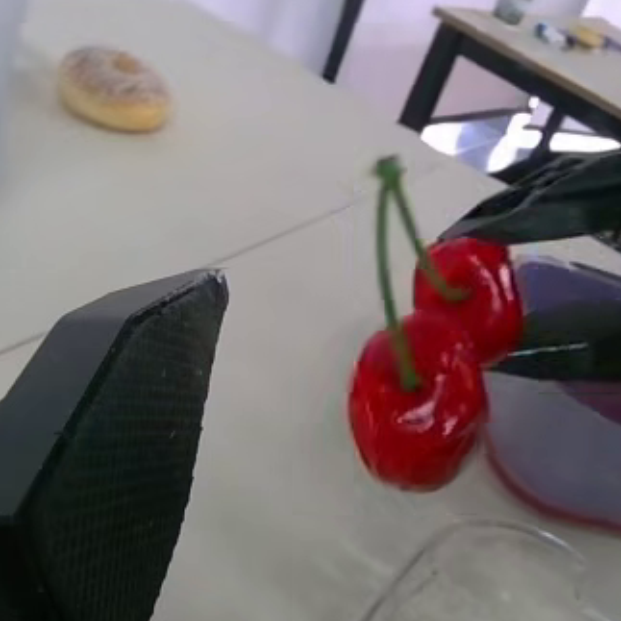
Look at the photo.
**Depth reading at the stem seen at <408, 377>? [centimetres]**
13

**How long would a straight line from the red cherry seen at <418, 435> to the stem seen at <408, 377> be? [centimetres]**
1

